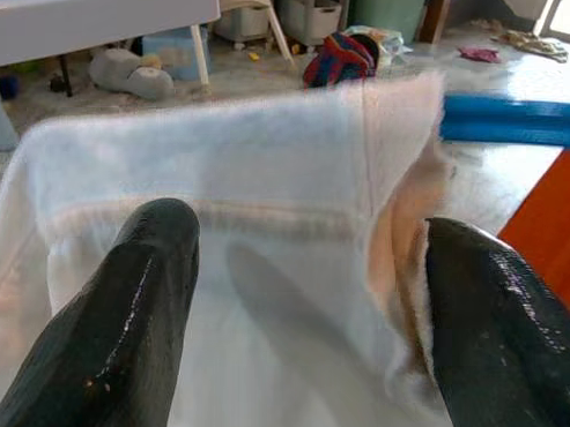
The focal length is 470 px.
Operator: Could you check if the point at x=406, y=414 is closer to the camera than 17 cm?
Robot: yes
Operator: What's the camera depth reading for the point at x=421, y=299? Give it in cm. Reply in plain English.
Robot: The point at x=421, y=299 lies at roughly 8.2 cm from the camera.
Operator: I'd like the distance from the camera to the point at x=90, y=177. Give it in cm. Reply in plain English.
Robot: The point at x=90, y=177 appears at a camera distance of 12.2 cm.
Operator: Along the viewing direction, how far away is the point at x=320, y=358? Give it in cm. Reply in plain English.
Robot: From the viewpoint of this photo, the point at x=320, y=358 is 11.4 cm away.
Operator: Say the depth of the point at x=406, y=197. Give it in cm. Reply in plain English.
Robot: The point at x=406, y=197 lies at roughly 8.8 cm from the camera.
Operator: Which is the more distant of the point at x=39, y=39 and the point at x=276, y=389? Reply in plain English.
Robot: Of the point at x=39, y=39 and the point at x=276, y=389, the one farther from the camera is the point at x=39, y=39.
